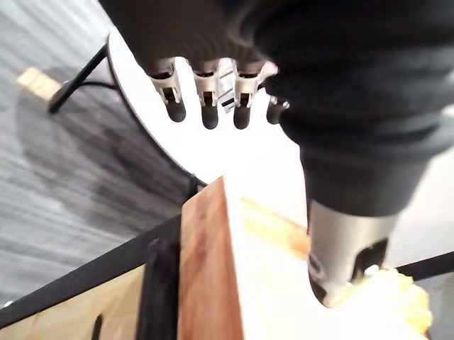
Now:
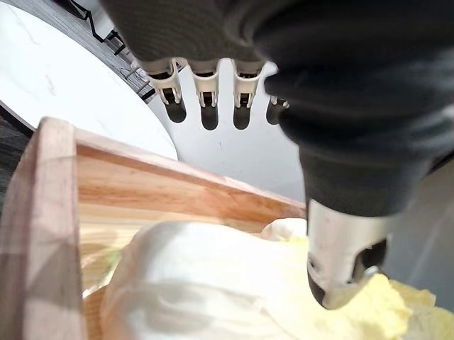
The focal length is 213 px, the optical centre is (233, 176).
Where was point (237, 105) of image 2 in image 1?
on the gripper
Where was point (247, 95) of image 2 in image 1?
on the gripper
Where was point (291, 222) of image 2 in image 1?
hidden
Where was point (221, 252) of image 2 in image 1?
hidden
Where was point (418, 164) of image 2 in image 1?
on the gripper
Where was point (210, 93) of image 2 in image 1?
on the gripper
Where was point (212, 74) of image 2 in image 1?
on the gripper
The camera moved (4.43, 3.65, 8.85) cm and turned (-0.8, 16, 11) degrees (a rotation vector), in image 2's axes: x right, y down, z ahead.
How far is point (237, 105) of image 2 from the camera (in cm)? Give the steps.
Same point in image 1: it moves with the camera, so can't triangulate
Depth ~ 17.6 cm
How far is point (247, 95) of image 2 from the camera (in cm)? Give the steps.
Same point in image 1: it moves with the camera, so can't triangulate
Depth ~ 16.5 cm
